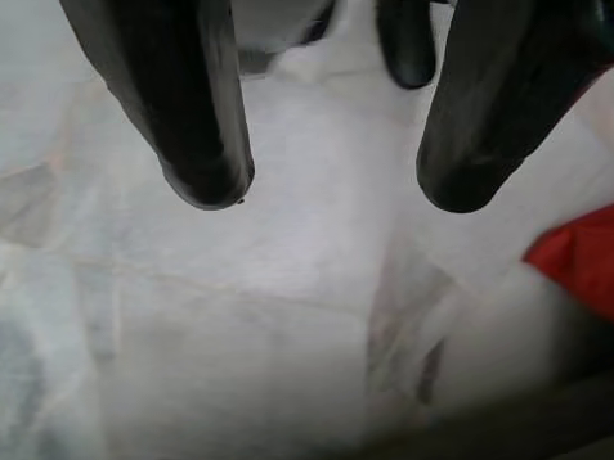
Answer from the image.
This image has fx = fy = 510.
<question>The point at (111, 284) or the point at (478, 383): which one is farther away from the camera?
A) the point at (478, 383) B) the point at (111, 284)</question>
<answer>A</answer>
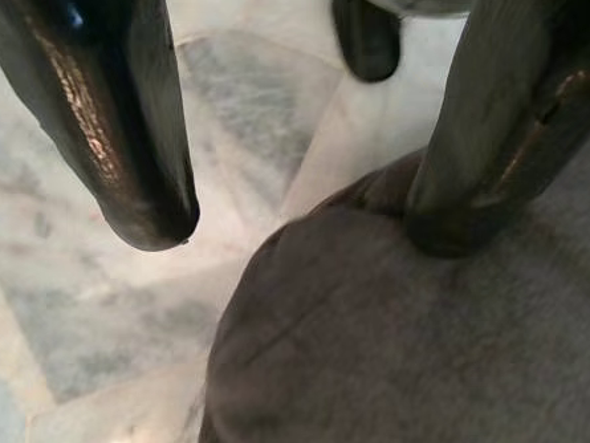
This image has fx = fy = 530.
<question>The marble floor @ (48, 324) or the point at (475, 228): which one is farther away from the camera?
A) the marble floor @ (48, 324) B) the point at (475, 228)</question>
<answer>A</answer>
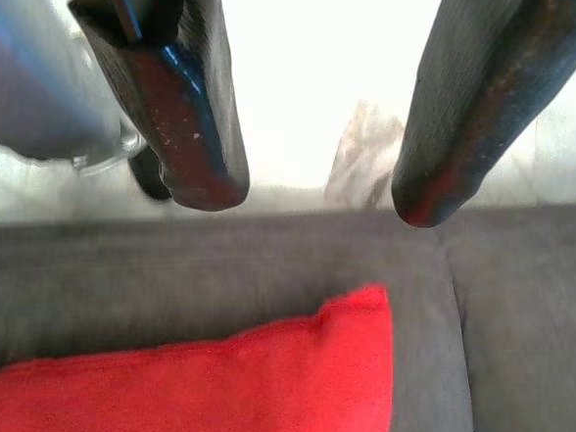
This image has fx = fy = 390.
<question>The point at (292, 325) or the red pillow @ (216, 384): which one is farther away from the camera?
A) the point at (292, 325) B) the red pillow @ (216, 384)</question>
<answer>A</answer>
